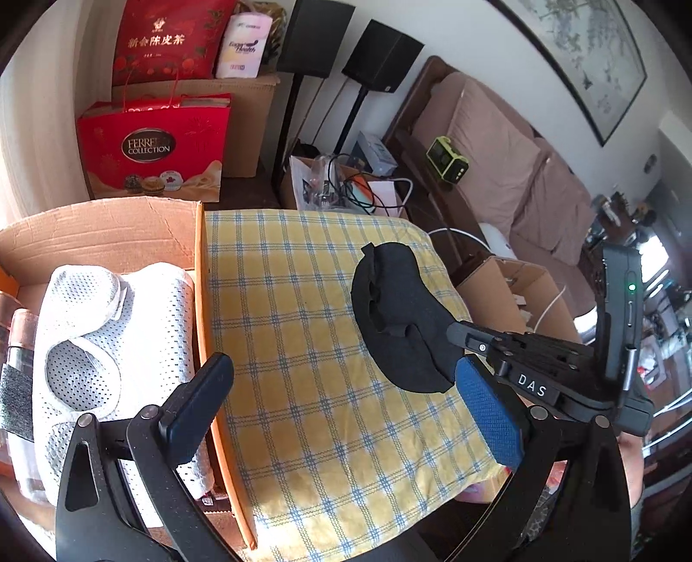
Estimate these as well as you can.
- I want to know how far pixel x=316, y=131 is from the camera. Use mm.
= 888
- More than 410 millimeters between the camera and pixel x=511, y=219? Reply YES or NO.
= YES
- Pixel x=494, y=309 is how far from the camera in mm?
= 373
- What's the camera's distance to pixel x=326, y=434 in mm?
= 210
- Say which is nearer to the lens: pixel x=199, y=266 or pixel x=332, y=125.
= pixel x=199, y=266
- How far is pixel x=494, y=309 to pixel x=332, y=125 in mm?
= 847
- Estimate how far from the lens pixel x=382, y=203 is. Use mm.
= 748
